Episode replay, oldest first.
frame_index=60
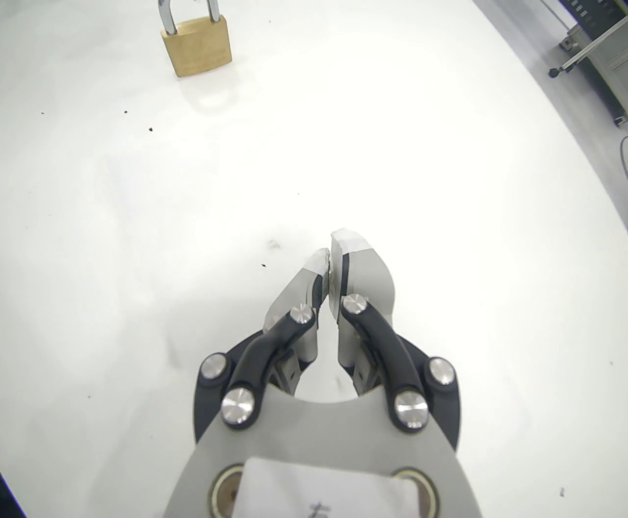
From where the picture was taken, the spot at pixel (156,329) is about 13 cm away.
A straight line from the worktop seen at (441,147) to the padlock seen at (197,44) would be 20 cm long.
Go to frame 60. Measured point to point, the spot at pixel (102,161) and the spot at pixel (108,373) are 13 cm apart.
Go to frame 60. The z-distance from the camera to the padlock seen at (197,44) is 15 cm.
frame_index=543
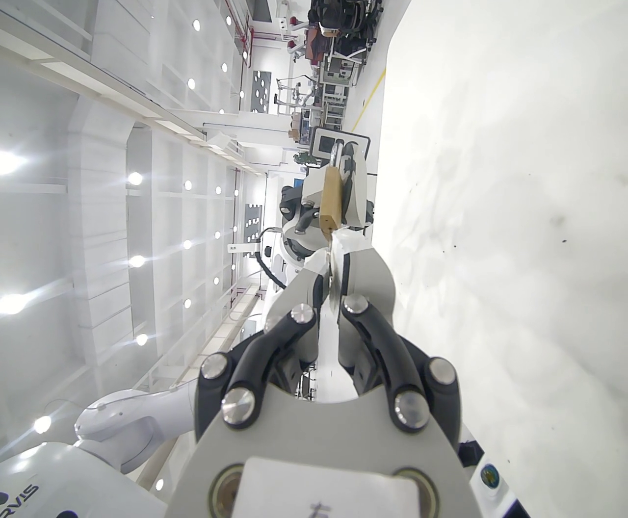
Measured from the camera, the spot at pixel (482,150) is 21 cm away.
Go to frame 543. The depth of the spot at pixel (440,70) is 30 cm.
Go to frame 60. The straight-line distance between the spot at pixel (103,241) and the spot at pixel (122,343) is 6 cm.
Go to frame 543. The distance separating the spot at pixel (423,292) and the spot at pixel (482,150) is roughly 18 cm.
